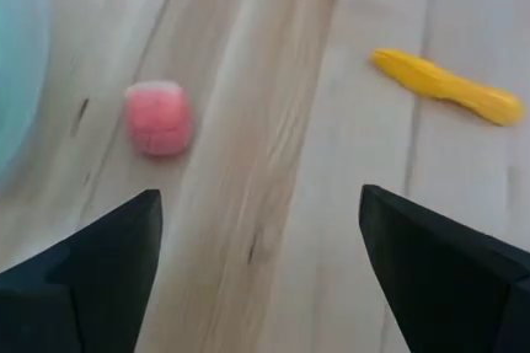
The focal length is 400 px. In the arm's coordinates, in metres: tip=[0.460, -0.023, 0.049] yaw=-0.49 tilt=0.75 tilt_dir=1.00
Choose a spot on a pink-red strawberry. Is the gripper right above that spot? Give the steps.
Pink-red strawberry: pixel (159, 116)
Spot straight below the gripper: (239, 235)
Error right in the picture ≈ -0.031 m
Error up in the picture ≈ 0.040 m
Picture right, in the arm's axes = (cos(yaw), sin(yaw)) = (cos(-0.49), sin(-0.49)) = (0.882, -0.471)
Picture up, in the arm's axes = (-sin(yaw), cos(yaw)) = (0.471, 0.882)
Move = error right * picture right + error up * picture up = -0.031 * (0.882, -0.471) + 0.040 * (0.471, 0.882) = (-0.009, 0.050) m
New position = tip + move = (0.460, -0.023) + (-0.009, 0.050) = (0.451, 0.027) m
Length of the move = sqrt((-0.009)^2 + 0.050^2) = 0.051 m
Lined up (within 0.02 m)? 0.051 >= 0.02, so no
